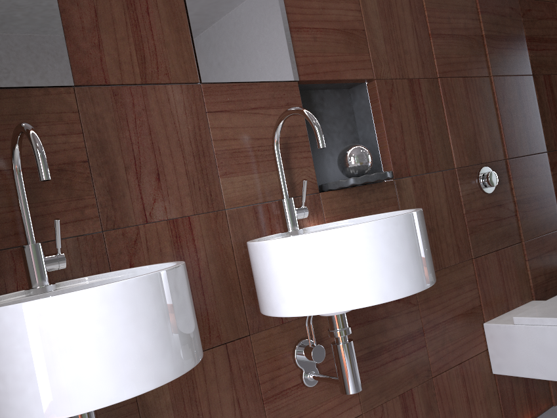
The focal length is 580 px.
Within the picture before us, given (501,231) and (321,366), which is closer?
(321,366)

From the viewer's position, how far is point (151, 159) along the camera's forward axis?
134 centimetres

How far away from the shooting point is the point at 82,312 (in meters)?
0.80

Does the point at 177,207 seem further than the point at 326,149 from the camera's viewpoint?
No

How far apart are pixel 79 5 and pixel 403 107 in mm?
1048

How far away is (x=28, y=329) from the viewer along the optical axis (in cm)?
78

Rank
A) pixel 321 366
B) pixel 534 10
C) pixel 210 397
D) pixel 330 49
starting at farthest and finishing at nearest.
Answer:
pixel 534 10 → pixel 330 49 → pixel 321 366 → pixel 210 397

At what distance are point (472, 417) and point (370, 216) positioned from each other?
0.87 m

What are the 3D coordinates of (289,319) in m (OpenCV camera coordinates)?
(0.03, 0.29, 1.52)

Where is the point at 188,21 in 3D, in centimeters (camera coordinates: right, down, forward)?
(-22, -46, 145)

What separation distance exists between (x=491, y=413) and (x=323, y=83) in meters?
1.25

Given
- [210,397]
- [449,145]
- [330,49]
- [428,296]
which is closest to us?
[210,397]

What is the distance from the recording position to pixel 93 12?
130 cm

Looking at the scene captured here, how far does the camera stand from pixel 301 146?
1.61m

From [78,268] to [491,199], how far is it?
1.50 metres

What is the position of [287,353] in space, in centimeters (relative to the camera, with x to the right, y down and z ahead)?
(2, 37, 150)

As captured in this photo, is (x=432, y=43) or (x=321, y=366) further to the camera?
(x=432, y=43)

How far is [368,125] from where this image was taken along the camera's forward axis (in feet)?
6.17

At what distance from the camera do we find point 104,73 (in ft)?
4.25

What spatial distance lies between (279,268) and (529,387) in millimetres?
1390

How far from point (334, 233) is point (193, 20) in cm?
67

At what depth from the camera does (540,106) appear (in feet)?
7.79

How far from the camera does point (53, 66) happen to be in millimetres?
1227
